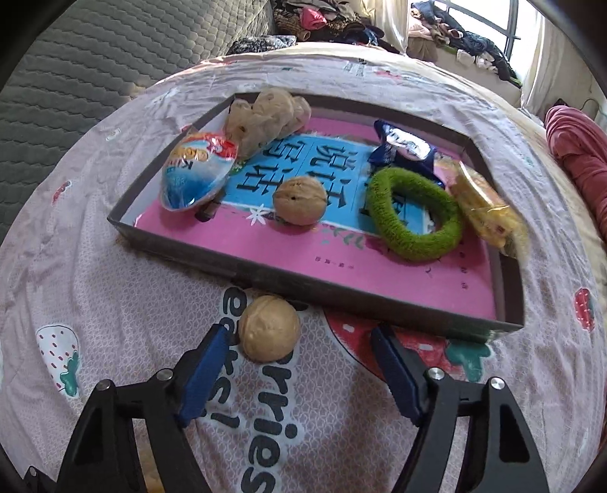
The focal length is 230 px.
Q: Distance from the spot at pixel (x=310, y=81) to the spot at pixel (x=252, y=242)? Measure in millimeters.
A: 343
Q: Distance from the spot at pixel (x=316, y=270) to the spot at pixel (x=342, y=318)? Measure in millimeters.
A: 33
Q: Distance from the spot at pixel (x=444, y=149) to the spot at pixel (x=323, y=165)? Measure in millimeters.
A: 158
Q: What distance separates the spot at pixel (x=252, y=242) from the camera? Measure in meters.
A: 0.153
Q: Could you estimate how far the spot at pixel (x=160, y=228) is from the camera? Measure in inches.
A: 6.3
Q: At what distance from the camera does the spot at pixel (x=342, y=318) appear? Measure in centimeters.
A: 12.8
